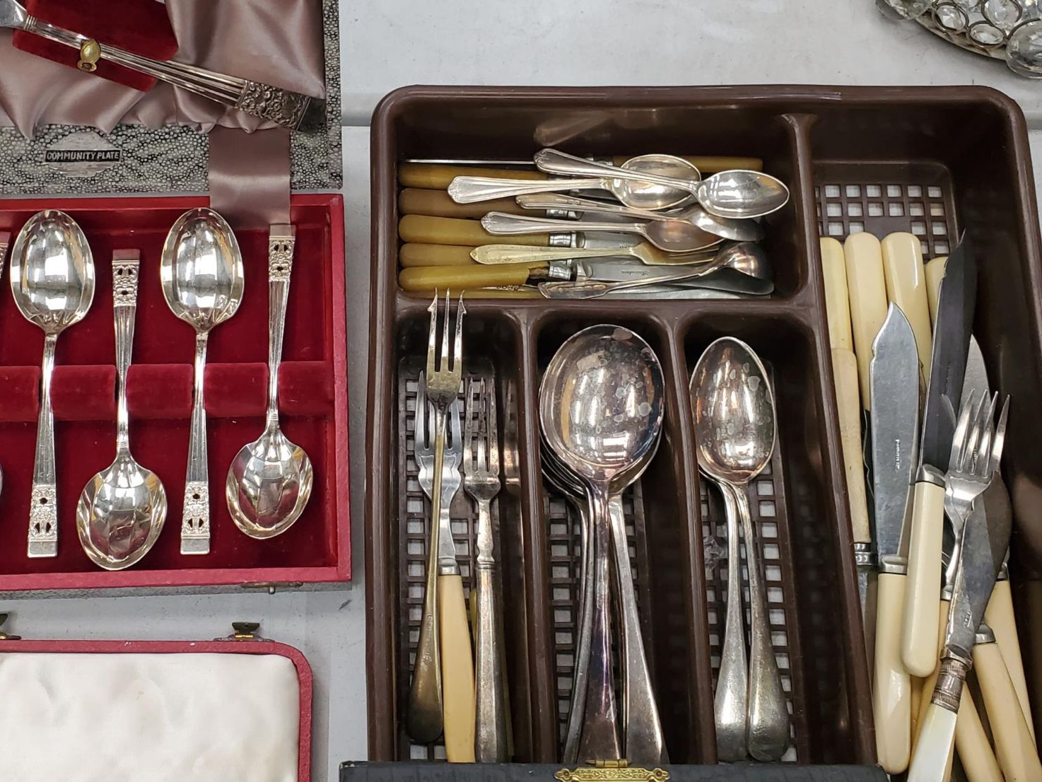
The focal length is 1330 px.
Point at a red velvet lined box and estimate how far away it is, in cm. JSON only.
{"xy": [76, 414], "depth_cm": 62.3}
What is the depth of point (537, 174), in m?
0.653
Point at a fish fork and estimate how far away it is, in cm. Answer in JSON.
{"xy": [441, 561], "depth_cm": 58.2}
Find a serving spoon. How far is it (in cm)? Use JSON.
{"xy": [609, 459], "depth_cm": 59.9}
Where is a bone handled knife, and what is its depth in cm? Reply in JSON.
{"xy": [889, 524], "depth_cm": 58.7}
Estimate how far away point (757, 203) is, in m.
0.628
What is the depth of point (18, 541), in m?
0.622
